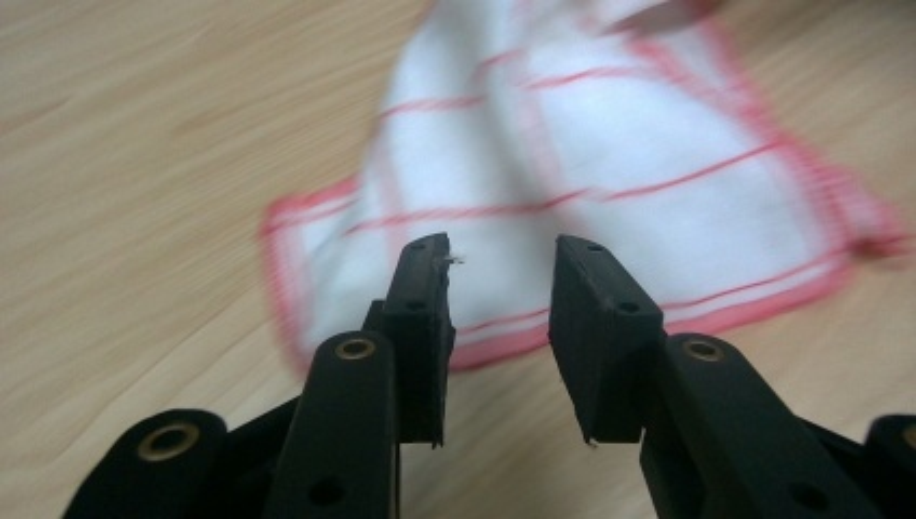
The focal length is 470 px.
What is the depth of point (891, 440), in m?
0.06
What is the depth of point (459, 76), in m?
0.20
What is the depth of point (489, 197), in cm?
16.8
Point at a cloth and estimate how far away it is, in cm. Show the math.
Position in the image: (573, 124)
Edge pixels: (268, 209), (786, 137)
Apparent span = √((786 − 268)² + (209 − 137)²) = 523 px
Physical span ≈ 19.7 cm
Depth = focal length × physical span ÷ apparent span = 470 × 19.7 ÷ 523 = 17.7 cm
